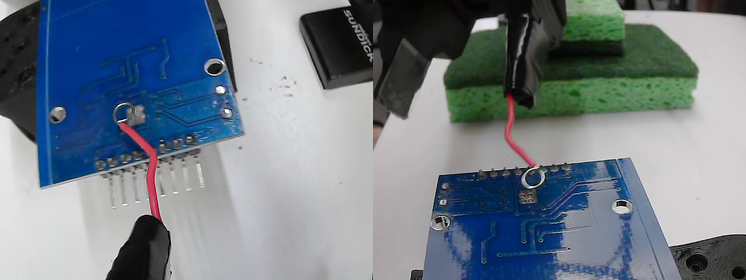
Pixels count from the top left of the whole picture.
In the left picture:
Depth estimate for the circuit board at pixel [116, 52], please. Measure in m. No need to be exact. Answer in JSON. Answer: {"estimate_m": 0.18}
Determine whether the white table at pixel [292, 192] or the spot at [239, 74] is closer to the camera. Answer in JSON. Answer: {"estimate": "white table at pixel [292, 192]"}
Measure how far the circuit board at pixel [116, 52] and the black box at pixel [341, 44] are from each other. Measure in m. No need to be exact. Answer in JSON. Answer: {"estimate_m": 0.14}
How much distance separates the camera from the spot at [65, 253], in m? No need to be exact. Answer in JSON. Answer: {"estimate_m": 0.22}
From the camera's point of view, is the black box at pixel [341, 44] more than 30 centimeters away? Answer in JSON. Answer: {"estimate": false}
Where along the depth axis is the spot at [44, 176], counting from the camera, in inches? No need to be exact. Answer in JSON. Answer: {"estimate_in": 6}
